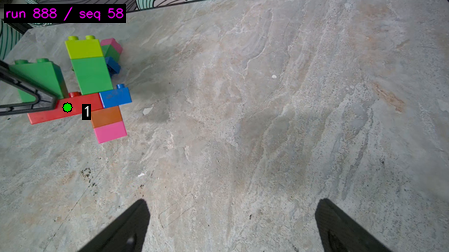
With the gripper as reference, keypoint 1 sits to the left.
